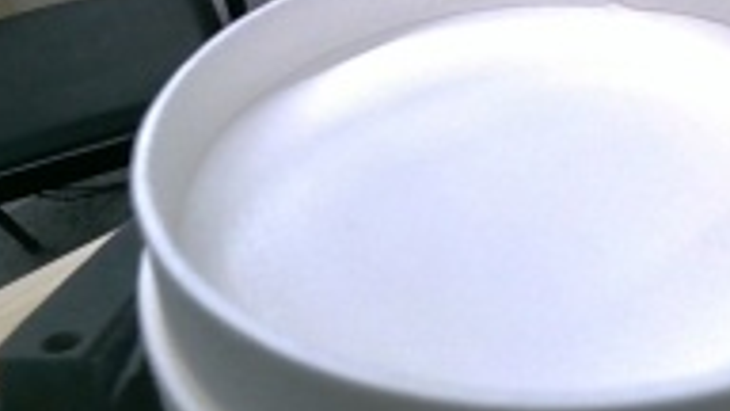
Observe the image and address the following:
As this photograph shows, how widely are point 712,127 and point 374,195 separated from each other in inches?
1.37

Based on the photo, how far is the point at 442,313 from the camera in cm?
6.9

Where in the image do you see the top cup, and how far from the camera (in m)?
[564,222], 0.075 m

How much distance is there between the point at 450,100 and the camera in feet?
0.293

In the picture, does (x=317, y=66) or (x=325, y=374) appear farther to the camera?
(x=317, y=66)

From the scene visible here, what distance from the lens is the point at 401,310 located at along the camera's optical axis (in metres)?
0.070

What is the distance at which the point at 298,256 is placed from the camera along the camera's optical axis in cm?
7.6

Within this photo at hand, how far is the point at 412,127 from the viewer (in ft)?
0.286

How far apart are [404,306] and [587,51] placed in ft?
0.132

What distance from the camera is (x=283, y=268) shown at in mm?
75

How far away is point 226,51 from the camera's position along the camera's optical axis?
8.8 cm

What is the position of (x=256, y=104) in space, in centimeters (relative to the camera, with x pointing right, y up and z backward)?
(-1.2, 1.1, -9.2)

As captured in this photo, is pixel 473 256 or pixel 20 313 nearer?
pixel 473 256

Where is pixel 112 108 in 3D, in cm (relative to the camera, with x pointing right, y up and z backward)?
(-29.1, 11.4, -99.7)

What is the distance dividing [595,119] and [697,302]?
0.025m

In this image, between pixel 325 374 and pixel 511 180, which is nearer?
pixel 325 374

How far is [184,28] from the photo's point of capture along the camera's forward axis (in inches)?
44.06

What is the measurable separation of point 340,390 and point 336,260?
0.026 m
